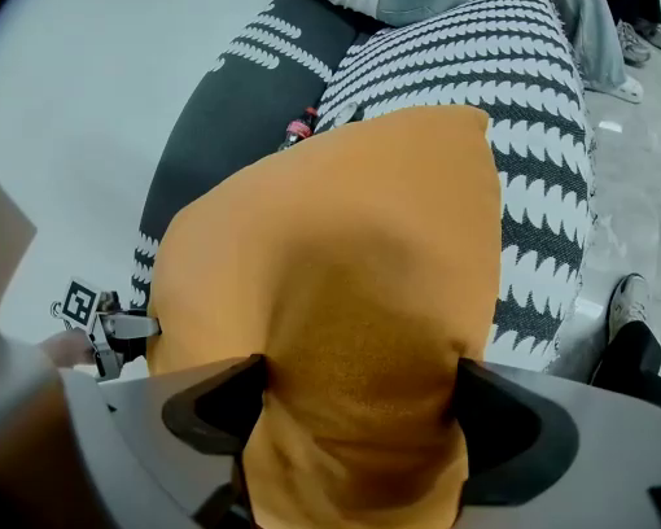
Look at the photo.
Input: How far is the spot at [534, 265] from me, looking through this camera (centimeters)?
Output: 10.7 cm
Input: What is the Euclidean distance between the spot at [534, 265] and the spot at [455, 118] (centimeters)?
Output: 13.0 cm
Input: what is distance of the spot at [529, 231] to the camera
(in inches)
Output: 4.4 in
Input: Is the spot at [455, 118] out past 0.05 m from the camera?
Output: Yes
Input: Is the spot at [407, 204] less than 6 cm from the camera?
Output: No
